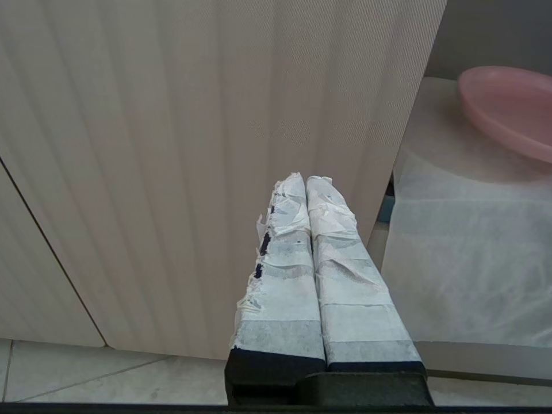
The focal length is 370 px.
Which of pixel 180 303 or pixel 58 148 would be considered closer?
pixel 58 148

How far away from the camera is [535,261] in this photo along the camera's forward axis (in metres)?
0.461

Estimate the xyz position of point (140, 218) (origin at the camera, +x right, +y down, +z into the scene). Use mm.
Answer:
(-156, 14, 433)

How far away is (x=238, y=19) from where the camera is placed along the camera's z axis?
28.0 cm

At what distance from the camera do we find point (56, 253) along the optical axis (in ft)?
1.600

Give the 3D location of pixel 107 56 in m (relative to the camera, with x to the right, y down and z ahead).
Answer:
(-0.137, -0.122, 0.305)

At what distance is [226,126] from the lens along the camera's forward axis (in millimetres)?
343

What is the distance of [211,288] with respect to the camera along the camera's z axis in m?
0.520

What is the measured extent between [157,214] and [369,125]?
24.9 cm

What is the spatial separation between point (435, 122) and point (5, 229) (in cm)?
57.5

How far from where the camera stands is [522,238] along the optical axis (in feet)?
1.452

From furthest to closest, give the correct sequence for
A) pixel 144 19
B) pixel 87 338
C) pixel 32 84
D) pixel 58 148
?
pixel 87 338, pixel 58 148, pixel 32 84, pixel 144 19

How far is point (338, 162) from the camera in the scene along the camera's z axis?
362 mm

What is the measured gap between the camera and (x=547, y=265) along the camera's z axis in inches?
18.14

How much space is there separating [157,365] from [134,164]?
0.512 m

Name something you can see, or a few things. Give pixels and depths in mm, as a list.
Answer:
- ribbed door [164,144]: 359 mm

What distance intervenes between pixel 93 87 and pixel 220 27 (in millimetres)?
127

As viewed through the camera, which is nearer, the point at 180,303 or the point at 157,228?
the point at 157,228
